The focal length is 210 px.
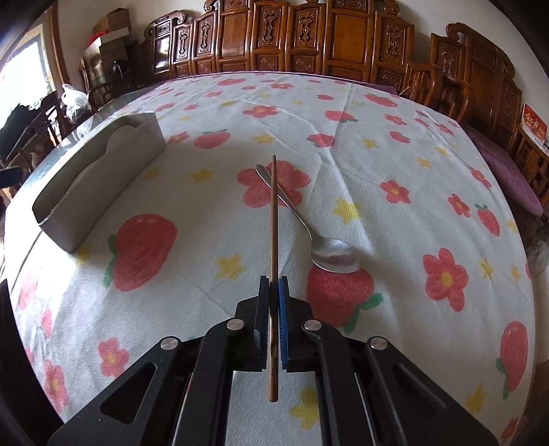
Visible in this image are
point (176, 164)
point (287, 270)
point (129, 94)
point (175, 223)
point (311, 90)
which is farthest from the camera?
point (129, 94)

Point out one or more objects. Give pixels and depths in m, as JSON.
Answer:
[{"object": "brown chopstick", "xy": [273, 213], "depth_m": 0.159}, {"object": "metal spoon", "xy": [331, 256], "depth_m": 0.146}]

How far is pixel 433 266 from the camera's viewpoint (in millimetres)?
135

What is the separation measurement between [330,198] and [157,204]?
0.17 m

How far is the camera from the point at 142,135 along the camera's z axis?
204 mm

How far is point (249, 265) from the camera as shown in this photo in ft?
0.48

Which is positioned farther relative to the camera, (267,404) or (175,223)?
(175,223)

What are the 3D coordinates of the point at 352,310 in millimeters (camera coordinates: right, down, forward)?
(51, 51, 123)

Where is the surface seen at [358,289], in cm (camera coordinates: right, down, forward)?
(5.8, 3.9, 13.1)

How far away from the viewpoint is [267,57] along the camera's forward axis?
936 mm

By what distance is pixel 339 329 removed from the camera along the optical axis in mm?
116

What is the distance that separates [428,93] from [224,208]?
2.290 ft

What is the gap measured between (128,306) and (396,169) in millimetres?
294

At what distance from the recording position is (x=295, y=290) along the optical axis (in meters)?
0.13

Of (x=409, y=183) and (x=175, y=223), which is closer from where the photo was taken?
(x=175, y=223)

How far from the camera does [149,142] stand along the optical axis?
21.9 centimetres

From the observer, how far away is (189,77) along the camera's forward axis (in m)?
1.11

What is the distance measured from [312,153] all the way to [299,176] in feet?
0.15
